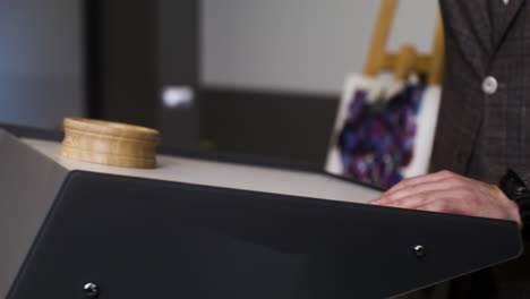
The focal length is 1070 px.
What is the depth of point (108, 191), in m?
1.16
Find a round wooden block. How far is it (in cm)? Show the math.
Position in the image: (110, 143)
Edges: (65, 136), (154, 150)
Size in the image = sqrt((154 - 65)**2 + (150 - 136)**2) = 90 px
Real size ~ 11.8 cm
Distance from the camera = focal length * real size / size in the image = 1070 * 11.8 / 90 = 140.3 cm
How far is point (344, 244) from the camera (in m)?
1.22
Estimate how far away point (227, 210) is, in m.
1.19
